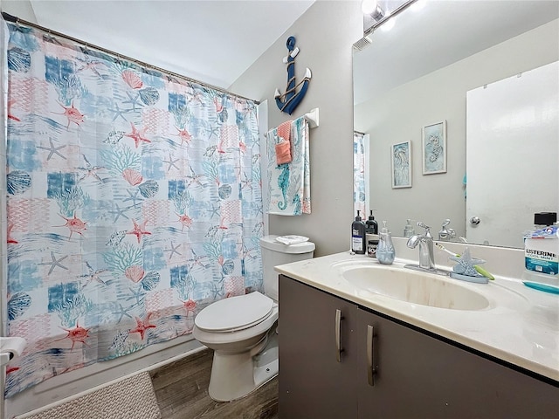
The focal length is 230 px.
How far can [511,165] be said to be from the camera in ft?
2.58

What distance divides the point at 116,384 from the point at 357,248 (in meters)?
1.65

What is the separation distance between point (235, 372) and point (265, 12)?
225 centimetres

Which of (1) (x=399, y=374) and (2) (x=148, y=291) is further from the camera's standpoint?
(2) (x=148, y=291)

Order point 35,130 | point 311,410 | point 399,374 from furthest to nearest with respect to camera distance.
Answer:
point 35,130
point 311,410
point 399,374

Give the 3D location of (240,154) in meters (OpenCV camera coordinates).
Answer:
(-0.32, -0.45, 1.84)

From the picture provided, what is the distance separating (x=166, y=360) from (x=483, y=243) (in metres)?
1.93

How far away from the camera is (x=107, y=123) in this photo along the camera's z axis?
52.9 inches

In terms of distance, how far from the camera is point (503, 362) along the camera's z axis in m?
0.42

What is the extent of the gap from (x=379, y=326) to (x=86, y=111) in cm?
176

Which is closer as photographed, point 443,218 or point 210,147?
point 443,218

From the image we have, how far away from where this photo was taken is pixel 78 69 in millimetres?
1266

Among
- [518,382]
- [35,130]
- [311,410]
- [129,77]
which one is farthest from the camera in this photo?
[129,77]

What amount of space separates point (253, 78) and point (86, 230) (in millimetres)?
1727

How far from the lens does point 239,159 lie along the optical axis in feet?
5.99

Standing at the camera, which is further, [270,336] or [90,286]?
[270,336]

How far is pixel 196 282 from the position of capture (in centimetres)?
162

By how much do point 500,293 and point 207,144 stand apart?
173cm

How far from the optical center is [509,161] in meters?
0.79

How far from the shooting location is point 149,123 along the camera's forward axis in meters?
1.47

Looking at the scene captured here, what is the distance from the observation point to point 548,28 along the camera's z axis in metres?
0.72

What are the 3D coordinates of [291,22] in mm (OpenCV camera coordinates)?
(82, -1307, 1577)

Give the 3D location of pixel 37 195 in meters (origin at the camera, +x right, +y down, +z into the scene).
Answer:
(-1.24, -0.07, 1.16)
